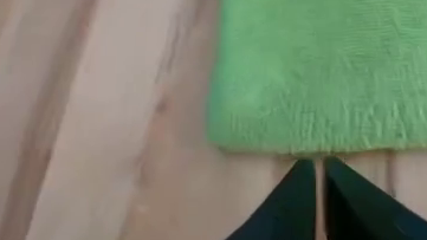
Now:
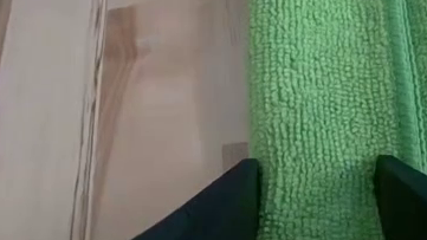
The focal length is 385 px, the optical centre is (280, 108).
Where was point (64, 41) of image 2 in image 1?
out of view
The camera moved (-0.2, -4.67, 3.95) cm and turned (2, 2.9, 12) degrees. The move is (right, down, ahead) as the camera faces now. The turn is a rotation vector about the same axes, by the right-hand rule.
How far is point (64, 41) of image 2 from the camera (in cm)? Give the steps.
Match in image 1: out of view, so can't triangulate
Estimated depth ≈ 14.7 cm
